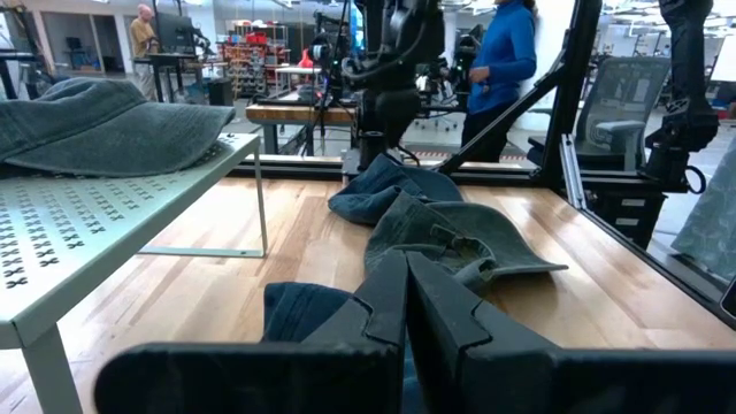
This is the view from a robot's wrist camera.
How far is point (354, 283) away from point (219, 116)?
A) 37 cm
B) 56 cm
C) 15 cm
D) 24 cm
D

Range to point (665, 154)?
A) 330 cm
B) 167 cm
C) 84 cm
C

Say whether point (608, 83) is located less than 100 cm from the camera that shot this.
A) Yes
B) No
B

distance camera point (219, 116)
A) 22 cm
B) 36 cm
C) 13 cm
B

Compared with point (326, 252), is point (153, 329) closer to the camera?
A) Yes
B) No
A

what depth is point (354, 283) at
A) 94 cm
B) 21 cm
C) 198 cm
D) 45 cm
D

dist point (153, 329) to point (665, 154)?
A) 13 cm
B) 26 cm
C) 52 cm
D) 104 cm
D

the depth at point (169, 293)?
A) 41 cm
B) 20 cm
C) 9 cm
A

